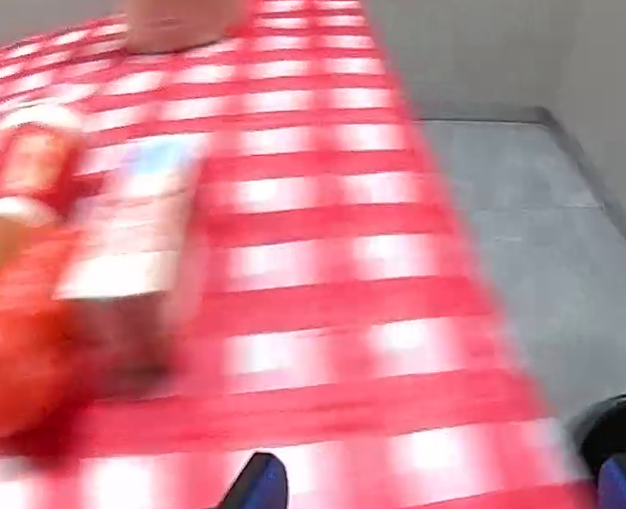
- Depth-wise, the point at (0, 367) or the point at (624, 321): which comes first?
= point at (0, 367)
- which one is more distant the point at (235, 25) or the point at (155, 160)
= point at (235, 25)
- Please tell me the depth of the point at (320, 169) as seen from the camera. Measure in inches. Number only.
= 12.4
- Find the distance between the point at (36, 265) and the camera. Measure in inches. Number only.
= 7.9
- How far off is the point at (482, 189) from whoever took this picture in inches? Number only.
= 67.3
